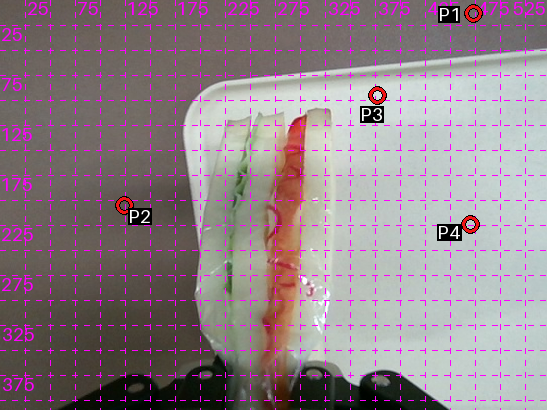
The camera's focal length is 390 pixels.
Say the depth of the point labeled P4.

254mm

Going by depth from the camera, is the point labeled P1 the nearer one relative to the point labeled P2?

yes

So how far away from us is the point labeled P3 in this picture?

248mm

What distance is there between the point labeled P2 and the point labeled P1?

263mm

